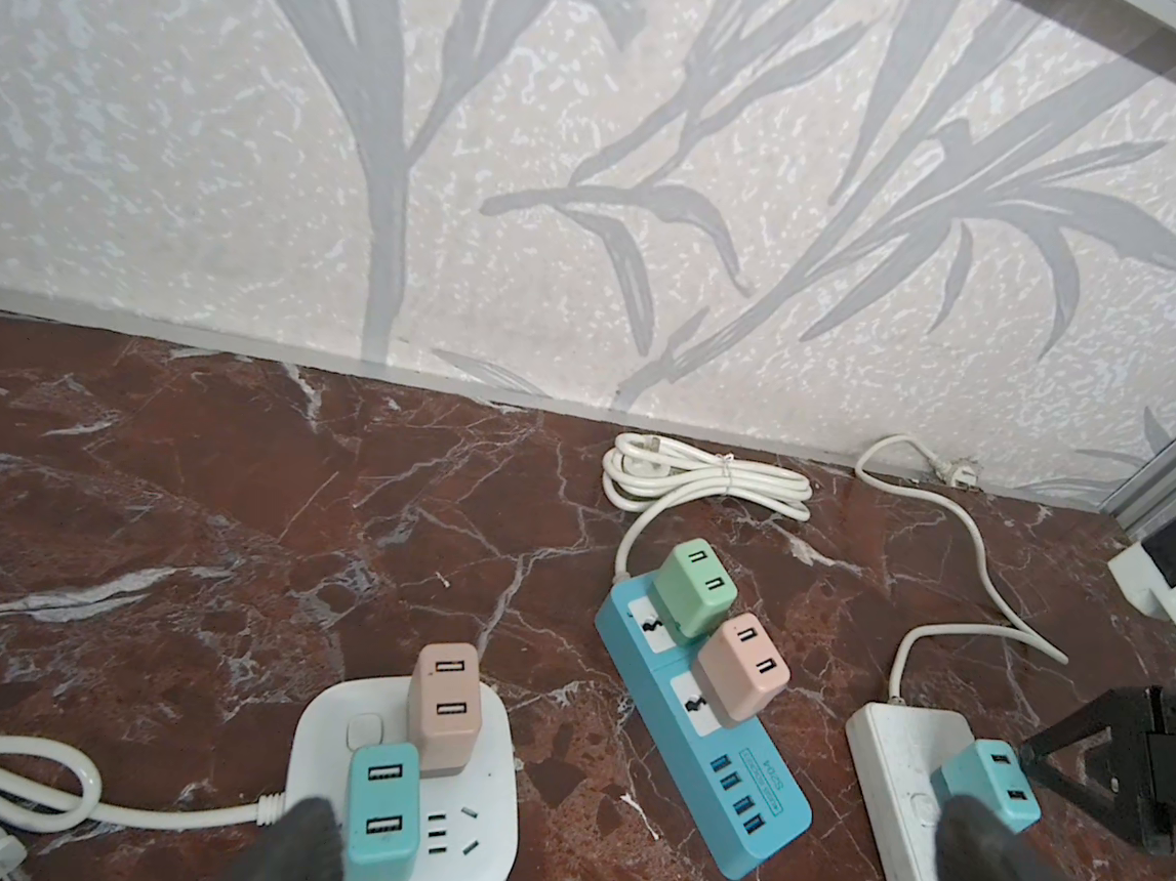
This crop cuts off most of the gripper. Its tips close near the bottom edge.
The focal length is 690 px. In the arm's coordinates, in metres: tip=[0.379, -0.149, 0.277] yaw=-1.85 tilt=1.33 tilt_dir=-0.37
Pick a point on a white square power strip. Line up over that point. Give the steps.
White square power strip: pixel (477, 855)
Going straight down, the gripper lands: below the image
Error right in the image: about 0.018 m
Error up in the image: about 0.079 m
Image right, in the arm's axes = (cos(yaw), sin(yaw)) = (cos(-1.85), sin(-1.85)) = (-0.276, -0.961)
Image up, in the arm's axes = (-sin(yaw), cos(yaw)) = (0.961, -0.276)
Move = error right * image right + error up * image up = 0.018 * (-0.276, -0.961) + 0.079 * (0.961, -0.276) = (0.071, -0.039) m
Goal = tip + move = (0.379, -0.149) + (0.071, -0.039) = (0.450, -0.188) m
Distance to move = sqrt(0.071^2 + (-0.039)^2) = 0.081 m
Lined up to begin with (within 0.02 m)? 0.081 >= 0.02, so no
